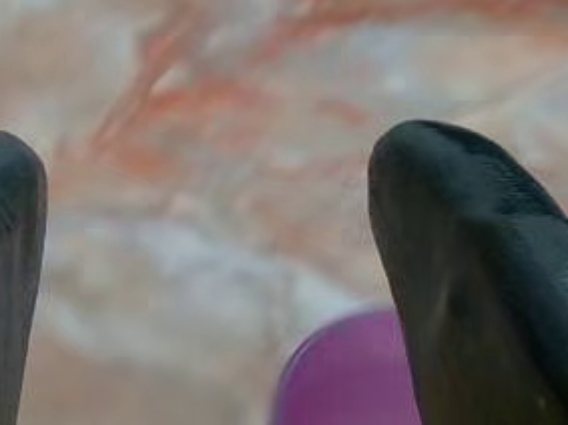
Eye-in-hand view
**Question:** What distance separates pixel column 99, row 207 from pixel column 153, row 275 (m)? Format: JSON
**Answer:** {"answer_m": 0.039}

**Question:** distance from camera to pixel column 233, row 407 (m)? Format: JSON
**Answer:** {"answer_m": 0.254}

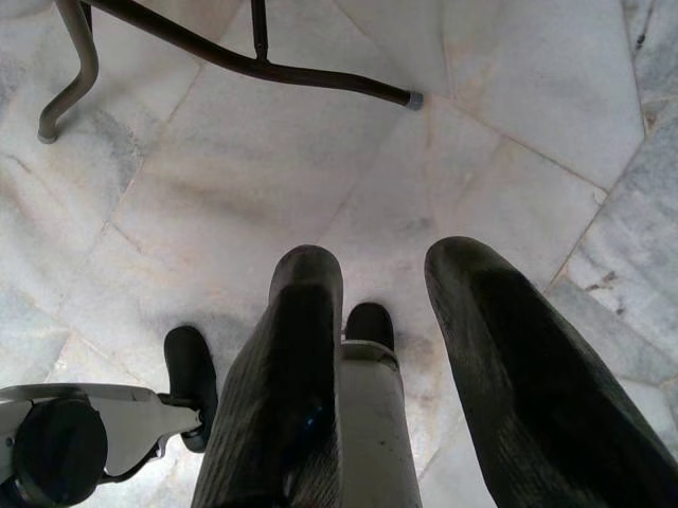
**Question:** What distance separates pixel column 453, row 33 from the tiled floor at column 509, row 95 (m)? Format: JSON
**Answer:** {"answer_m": 0.128}

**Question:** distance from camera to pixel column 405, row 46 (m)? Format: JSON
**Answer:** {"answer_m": 0.652}

